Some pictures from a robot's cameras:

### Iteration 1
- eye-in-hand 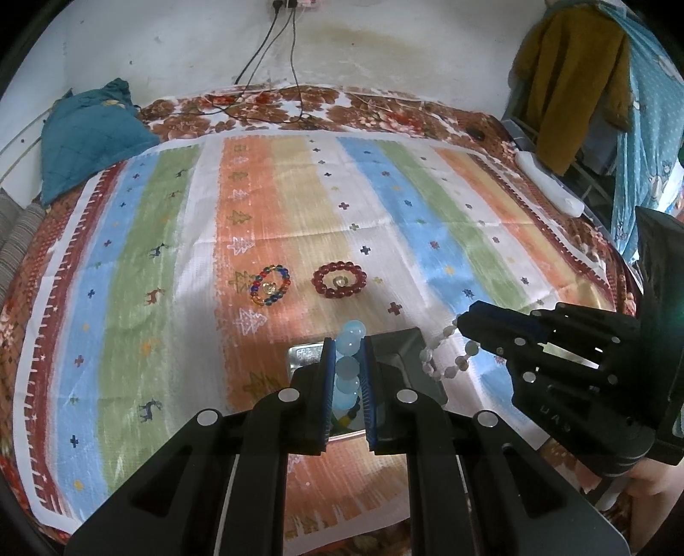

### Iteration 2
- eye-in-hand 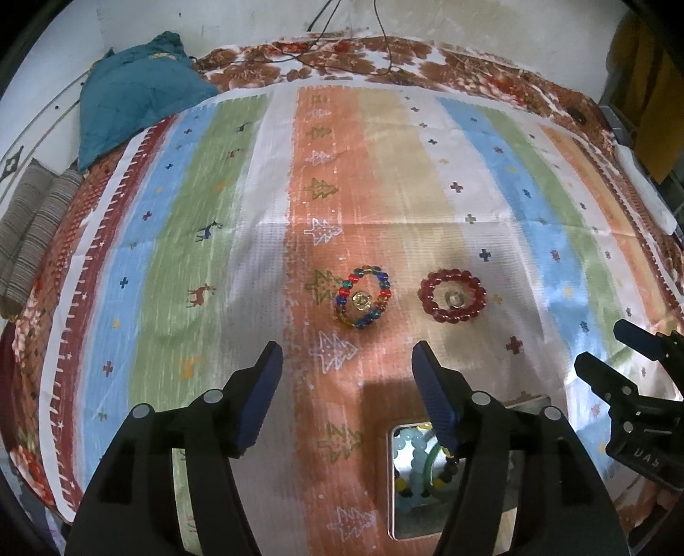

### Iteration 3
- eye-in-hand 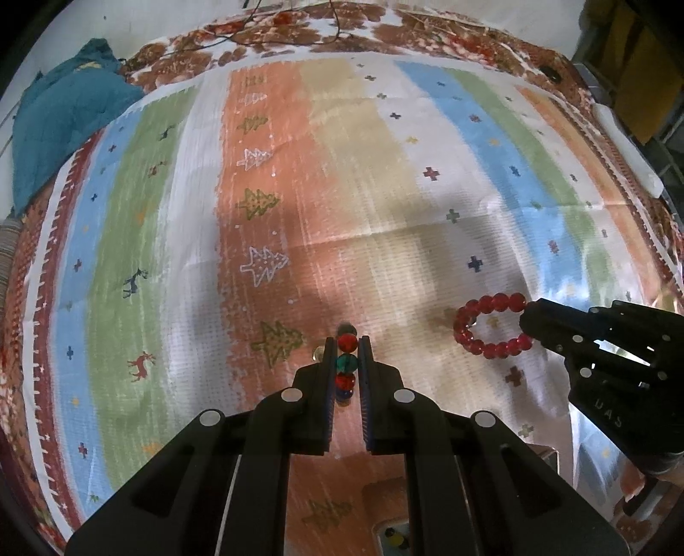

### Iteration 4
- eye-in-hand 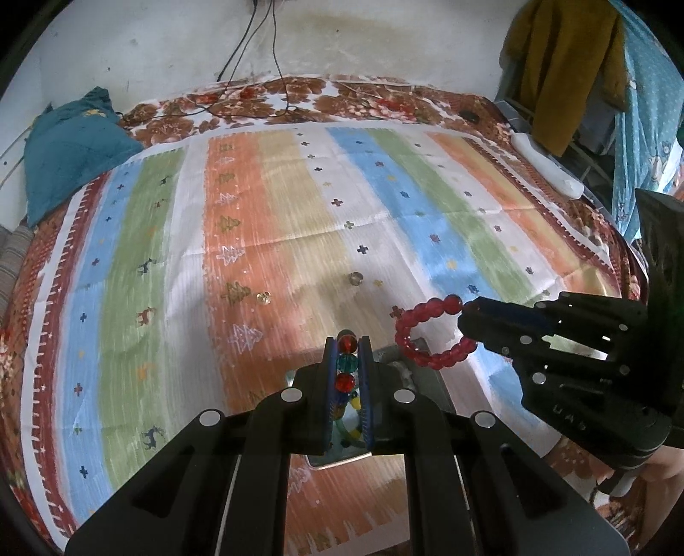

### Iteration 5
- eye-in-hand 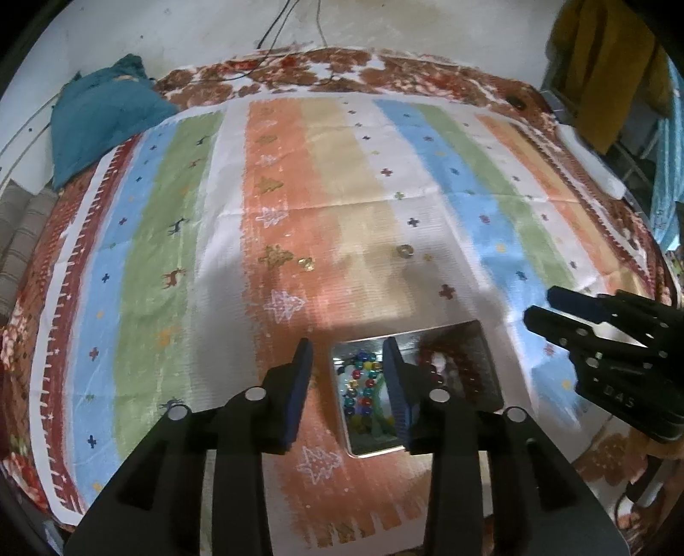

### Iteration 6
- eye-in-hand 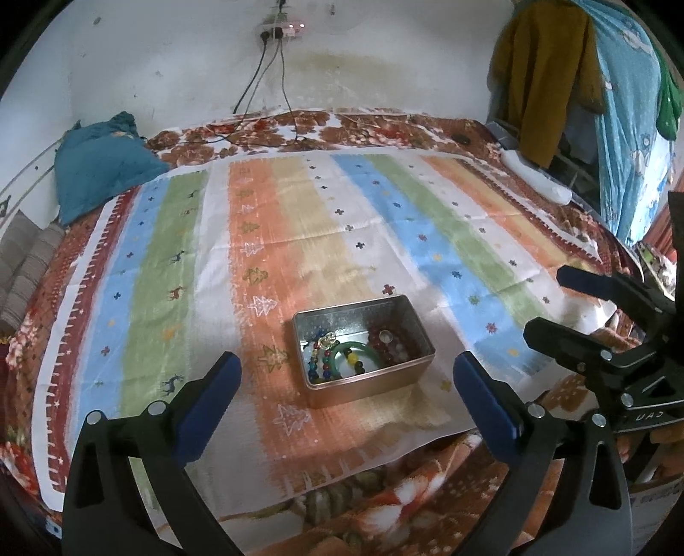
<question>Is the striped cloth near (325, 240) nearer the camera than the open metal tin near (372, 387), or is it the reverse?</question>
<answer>open metal tin</answer>
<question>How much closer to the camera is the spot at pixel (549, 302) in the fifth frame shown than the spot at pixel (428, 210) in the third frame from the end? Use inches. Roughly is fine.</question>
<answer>12</answer>
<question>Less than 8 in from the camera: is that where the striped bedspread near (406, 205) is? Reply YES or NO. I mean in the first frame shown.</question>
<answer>NO</answer>
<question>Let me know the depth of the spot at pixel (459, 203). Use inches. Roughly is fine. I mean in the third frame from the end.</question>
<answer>20</answer>
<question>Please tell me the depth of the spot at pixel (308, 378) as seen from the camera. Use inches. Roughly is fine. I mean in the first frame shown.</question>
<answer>3</answer>
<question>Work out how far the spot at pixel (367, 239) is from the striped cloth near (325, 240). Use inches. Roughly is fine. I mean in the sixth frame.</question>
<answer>3</answer>
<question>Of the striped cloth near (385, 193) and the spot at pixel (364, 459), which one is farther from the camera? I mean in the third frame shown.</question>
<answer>striped cloth near (385, 193)</answer>
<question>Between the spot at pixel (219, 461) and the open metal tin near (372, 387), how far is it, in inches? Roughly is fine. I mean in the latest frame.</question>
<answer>7</answer>
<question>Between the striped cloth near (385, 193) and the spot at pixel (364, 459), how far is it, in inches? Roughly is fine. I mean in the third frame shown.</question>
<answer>10</answer>
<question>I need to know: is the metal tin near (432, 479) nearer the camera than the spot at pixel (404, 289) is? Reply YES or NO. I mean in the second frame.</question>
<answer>YES</answer>
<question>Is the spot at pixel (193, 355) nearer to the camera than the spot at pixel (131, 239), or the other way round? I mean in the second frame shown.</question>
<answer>spot at pixel (193, 355)</answer>
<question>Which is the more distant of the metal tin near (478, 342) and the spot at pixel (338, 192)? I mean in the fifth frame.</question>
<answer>spot at pixel (338, 192)</answer>
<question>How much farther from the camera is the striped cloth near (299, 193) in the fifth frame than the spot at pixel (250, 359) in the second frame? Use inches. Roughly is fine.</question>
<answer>6</answer>
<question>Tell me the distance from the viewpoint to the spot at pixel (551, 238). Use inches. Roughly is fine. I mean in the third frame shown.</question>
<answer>10</answer>
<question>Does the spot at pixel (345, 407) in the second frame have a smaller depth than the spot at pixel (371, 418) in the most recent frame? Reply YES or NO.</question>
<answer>YES</answer>
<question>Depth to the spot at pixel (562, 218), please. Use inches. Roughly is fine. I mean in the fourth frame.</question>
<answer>24</answer>
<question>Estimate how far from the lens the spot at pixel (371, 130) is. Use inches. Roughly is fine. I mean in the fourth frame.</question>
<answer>26</answer>
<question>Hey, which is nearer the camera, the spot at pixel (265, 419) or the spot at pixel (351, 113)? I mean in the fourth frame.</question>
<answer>spot at pixel (265, 419)</answer>
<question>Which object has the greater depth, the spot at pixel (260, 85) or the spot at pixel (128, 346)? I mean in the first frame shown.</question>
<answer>spot at pixel (260, 85)</answer>
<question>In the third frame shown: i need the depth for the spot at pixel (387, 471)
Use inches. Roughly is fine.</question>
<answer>6</answer>
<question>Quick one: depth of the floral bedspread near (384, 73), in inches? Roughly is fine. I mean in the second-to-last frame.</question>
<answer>26</answer>
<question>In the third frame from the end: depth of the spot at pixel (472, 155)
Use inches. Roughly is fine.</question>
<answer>28</answer>
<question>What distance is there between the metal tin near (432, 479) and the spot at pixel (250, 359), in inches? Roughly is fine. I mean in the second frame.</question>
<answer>8</answer>
